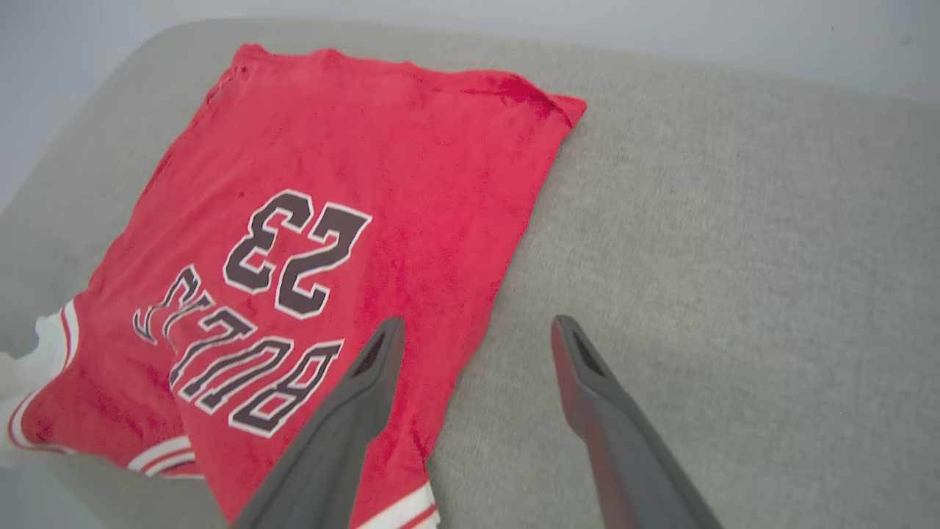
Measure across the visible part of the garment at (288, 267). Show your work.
Actual size ≈ 34.1 cm
Edges: (210, 486), (363, 60)
Size in pixels = sqrt((363 - 210)^2 + (486 - 60)^2) = 453 px
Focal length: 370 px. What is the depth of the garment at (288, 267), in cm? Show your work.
Depth = focal length * actual size / size in pixels = 370 * 34.1 / 453 = 27.9 cm
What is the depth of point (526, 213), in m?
0.24
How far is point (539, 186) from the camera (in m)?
0.25
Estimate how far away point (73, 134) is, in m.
0.41
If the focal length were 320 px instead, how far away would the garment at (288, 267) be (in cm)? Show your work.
Depth = focal length * actual size / size in pixels = 320 * 34.1 / 453 = 24.1 cm
